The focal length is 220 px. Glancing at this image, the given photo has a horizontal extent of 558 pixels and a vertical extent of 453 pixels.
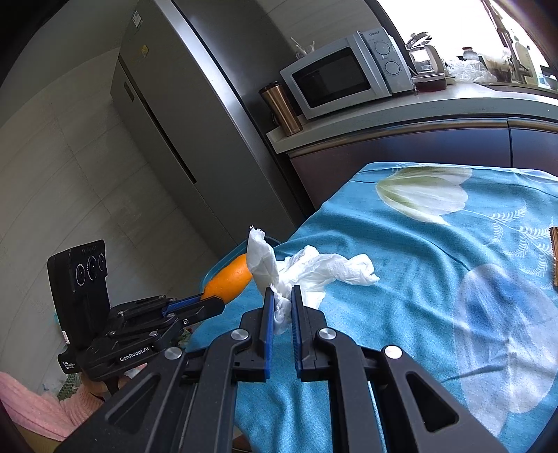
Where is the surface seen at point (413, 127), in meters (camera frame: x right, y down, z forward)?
(0.331, -0.283, 0.400)

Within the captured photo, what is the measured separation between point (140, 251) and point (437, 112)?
1562 millimetres

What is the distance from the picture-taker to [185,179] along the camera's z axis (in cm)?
102.7

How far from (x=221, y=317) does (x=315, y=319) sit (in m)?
0.202

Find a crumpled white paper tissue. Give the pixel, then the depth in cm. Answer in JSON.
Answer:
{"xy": [307, 270], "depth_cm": 13.8}

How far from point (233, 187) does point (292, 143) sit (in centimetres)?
32.4

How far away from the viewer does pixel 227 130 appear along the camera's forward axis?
64.1 centimetres

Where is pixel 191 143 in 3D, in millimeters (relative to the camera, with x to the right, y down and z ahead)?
(-376, -417, 788)

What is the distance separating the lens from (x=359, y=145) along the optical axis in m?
0.532

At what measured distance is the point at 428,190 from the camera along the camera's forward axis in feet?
0.802

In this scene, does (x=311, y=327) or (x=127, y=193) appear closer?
(x=311, y=327)

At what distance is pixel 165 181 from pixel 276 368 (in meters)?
1.354

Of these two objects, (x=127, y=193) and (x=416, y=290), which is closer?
(x=416, y=290)

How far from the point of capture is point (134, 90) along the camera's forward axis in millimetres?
699

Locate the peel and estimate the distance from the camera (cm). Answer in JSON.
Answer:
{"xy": [228, 280], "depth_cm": 19.3}

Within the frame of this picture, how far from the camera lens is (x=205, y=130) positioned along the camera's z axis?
0.691 metres

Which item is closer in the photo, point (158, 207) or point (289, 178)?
point (289, 178)

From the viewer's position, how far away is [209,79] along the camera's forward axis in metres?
0.517

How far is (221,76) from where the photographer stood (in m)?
0.544
